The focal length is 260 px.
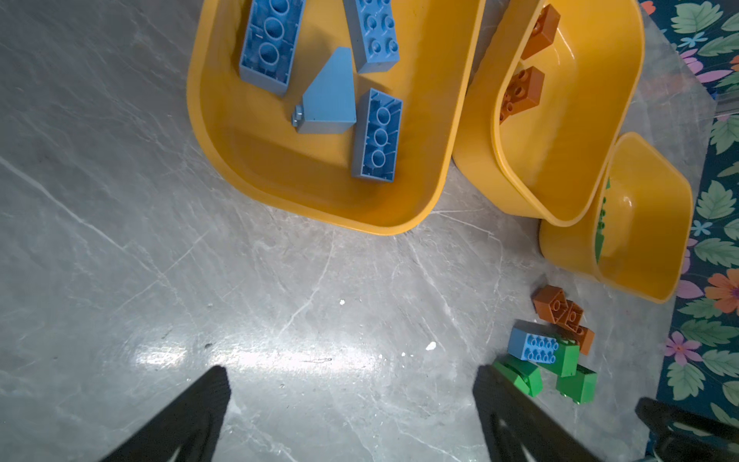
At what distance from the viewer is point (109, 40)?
0.159m

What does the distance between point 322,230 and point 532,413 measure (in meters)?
0.176

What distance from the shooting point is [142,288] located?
0.176 meters

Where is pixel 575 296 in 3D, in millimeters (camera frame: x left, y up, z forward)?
(-329, -88, 385)

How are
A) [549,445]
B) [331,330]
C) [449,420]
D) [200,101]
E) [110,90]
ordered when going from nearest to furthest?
[549,445]
[200,101]
[110,90]
[331,330]
[449,420]

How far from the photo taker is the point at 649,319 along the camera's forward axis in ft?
1.627

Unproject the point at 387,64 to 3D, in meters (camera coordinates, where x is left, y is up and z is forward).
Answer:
(-0.027, 0.131, 0.214)

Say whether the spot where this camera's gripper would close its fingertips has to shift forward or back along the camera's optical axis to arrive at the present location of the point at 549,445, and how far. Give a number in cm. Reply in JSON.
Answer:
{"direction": "back", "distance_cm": 2.6}

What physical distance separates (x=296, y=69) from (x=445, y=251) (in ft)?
0.700

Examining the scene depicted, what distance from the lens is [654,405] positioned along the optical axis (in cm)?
20.1

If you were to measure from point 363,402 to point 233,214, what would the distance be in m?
0.205

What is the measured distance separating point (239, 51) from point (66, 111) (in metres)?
0.108

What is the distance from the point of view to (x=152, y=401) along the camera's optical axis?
18.3cm

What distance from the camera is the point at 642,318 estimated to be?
482 millimetres

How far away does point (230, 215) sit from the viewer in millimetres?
194

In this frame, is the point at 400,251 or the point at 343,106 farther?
the point at 400,251

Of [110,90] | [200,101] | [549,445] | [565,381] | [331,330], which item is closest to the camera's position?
[549,445]

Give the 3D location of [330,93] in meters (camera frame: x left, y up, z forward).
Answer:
(0.018, 0.091, 0.179)

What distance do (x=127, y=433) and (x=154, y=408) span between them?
0.020 meters

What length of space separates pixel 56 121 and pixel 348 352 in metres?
0.255

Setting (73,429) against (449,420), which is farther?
(449,420)

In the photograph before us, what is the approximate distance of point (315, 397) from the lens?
23.2cm

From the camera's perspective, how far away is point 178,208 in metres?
0.180

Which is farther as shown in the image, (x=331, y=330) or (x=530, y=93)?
(x=530, y=93)

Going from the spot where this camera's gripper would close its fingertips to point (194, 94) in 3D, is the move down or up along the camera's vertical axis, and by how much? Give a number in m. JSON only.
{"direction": "up", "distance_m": 0.113}

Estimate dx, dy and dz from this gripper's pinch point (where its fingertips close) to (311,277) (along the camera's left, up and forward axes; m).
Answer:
(0.038, 0.016, 0.128)

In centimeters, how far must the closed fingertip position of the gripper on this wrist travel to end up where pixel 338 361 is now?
15.6
